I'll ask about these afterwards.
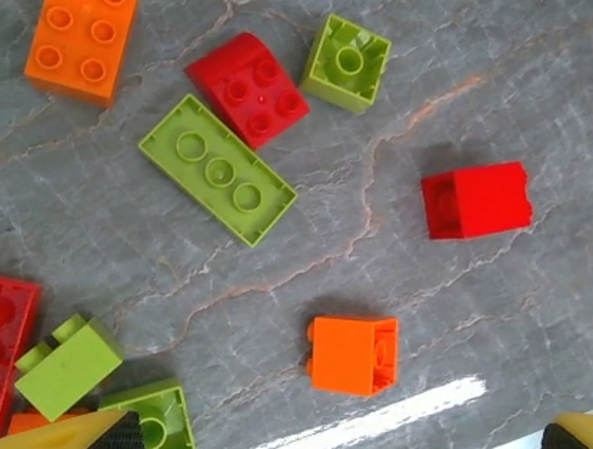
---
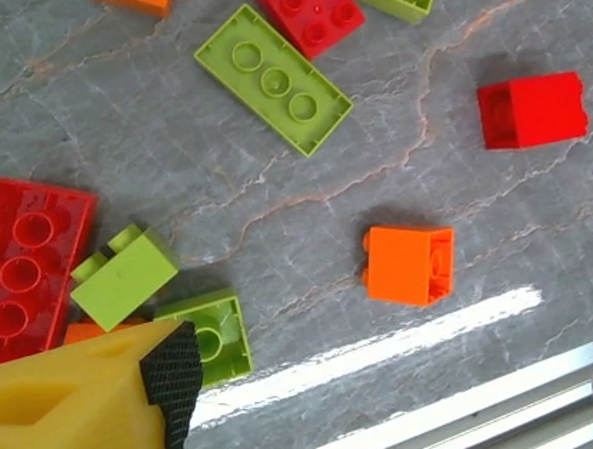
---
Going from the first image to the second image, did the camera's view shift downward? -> yes
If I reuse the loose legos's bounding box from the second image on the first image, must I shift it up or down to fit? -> down
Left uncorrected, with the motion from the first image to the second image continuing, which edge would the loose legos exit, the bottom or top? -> top
